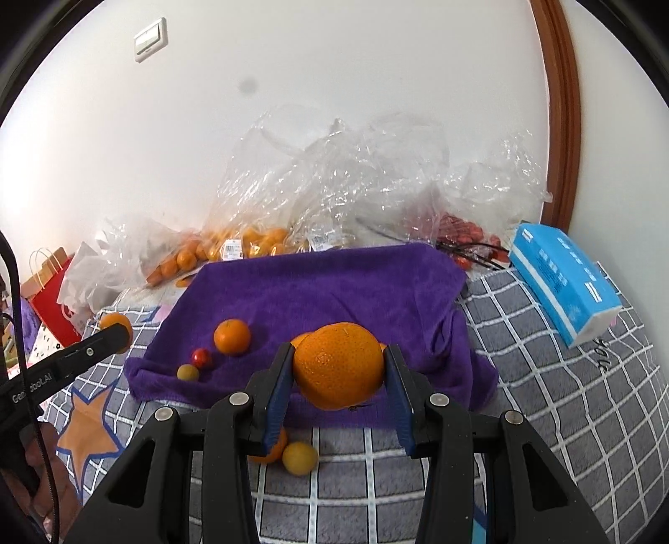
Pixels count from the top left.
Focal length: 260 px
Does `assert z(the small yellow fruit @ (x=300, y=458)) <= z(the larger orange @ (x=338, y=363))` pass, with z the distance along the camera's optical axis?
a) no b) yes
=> a
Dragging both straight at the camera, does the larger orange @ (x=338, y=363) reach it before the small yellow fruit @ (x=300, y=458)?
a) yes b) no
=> a
